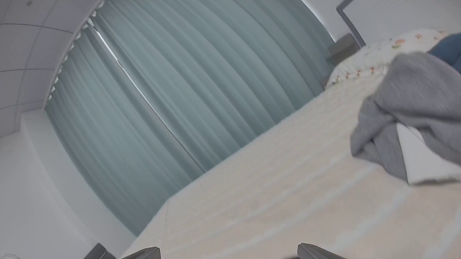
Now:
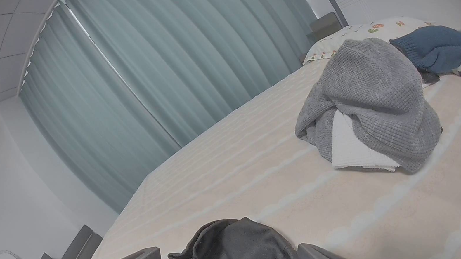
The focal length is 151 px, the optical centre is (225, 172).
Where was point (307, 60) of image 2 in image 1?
[331, 82]
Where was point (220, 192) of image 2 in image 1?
[271, 220]
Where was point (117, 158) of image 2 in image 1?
[138, 179]
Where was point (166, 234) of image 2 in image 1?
out of view
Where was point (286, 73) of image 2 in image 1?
[310, 97]
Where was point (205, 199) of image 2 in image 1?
[251, 227]
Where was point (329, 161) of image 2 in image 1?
[401, 178]
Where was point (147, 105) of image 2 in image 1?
[172, 128]
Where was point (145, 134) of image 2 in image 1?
[169, 157]
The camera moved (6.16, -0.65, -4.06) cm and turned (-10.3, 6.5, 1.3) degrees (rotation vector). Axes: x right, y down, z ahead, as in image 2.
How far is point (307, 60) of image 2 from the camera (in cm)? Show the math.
Same point in image 1: (331, 82)
Lens distortion: too large to triangulate
Estimated depth ≈ 76.2 cm
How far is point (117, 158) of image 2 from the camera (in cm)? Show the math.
Same point in image 1: (138, 179)
Lens distortion: too large to triangulate
Estimated depth ≈ 152.2 cm
